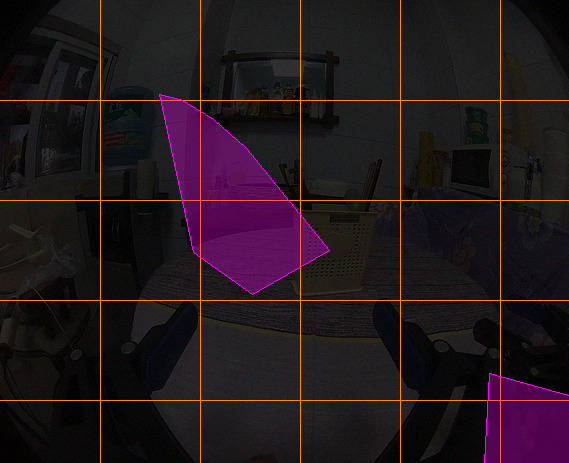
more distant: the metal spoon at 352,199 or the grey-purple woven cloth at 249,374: metal spoon
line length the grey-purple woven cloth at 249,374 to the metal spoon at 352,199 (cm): 33.9
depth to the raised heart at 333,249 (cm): 35.8
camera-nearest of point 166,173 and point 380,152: point 166,173
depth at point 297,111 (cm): 110.6
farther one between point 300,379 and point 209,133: point 209,133
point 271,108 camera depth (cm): 113.5
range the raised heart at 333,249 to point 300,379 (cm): 21.5
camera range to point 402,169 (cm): 128.7
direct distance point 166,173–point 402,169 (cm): 145.0
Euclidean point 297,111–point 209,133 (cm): 54.5
